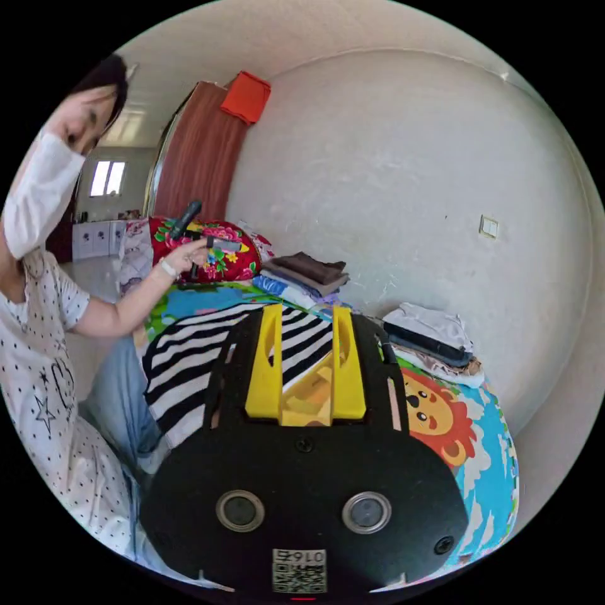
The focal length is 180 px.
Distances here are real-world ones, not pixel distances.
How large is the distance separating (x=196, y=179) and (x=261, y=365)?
1.88 m

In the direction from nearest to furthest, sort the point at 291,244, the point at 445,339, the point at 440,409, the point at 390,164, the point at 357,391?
the point at 357,391
the point at 440,409
the point at 445,339
the point at 390,164
the point at 291,244

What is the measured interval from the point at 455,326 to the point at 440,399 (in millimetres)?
411

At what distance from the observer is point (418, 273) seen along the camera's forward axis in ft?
2.97

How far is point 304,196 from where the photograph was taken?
1167mm

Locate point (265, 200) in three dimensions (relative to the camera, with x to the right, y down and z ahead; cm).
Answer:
(-34.0, -93.7, 134.7)

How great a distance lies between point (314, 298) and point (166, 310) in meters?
0.71

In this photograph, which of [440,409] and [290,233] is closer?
[440,409]

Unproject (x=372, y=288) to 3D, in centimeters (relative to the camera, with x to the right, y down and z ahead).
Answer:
(43.5, -12.6, 107.4)

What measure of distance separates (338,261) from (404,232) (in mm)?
467

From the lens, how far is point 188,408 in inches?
10.79

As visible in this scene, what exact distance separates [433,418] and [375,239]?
97.5 cm

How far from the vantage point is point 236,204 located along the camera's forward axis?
59.79 inches

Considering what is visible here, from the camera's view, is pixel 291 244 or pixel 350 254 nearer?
pixel 350 254

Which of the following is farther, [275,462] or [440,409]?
[440,409]

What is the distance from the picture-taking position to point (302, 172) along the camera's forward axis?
1.12 m

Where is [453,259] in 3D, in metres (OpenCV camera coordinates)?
(0.848, -0.276, 0.774)

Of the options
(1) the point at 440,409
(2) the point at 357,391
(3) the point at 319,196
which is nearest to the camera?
(2) the point at 357,391

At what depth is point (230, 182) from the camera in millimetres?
1443

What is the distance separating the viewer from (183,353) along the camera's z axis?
15.89 inches

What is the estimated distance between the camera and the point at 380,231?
96.8 centimetres

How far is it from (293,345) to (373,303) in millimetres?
717

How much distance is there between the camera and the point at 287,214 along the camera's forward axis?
1269mm
